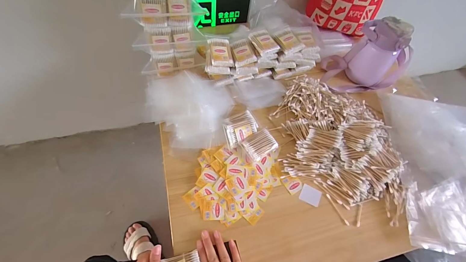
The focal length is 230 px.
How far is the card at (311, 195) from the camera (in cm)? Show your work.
Opposite edges: (301, 190), (320, 200)
Real span ≈ 4.8 cm
Span in the image = sqrt((320 - 301)^2 + (200 - 190)^2) = 21 px
Distance = focal length * real span / span in the image = 230 * 4.8 / 21 = 52.6 cm
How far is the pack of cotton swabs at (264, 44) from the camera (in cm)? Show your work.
Opposite edges: (255, 31), (271, 54)
Real span ≈ 7.2 cm
Span in the image = sqrt((271 - 255)^2 + (54 - 31)^2) = 28 px
Distance = focal length * real span / span in the image = 230 * 7.2 / 28 = 59.1 cm
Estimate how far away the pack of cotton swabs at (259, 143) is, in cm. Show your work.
Opposite edges: (242, 155), (272, 136)
Real span ≈ 8.4 cm
Span in the image = sqrt((272 - 242)^2 + (155 - 136)^2) = 36 px
Distance = focal length * real span / span in the image = 230 * 8.4 / 36 = 53.7 cm
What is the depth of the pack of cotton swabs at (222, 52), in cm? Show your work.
Opposite edges: (221, 38), (221, 66)
Real span ≈ 7.0 cm
Span in the image = 66 - 38 = 28 px
Distance = focal length * real span / span in the image = 230 * 7.0 / 28 = 57.5 cm
